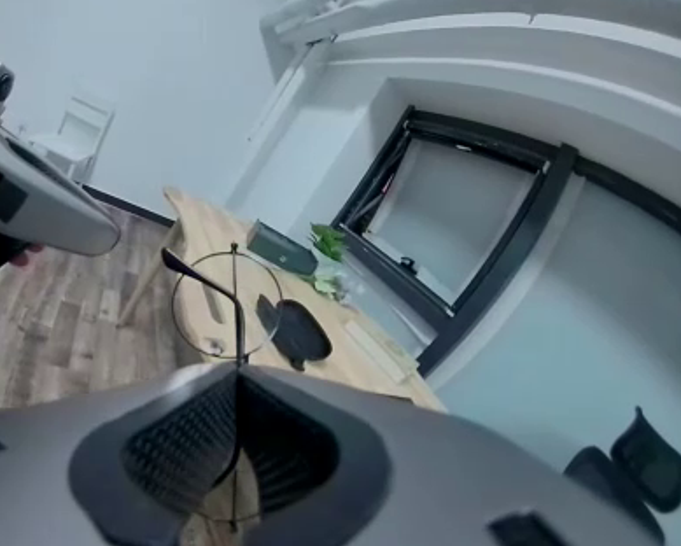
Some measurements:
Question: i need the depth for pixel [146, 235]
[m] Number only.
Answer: 1.69

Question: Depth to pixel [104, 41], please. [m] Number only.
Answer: 0.87

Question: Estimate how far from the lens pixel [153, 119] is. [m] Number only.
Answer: 1.39

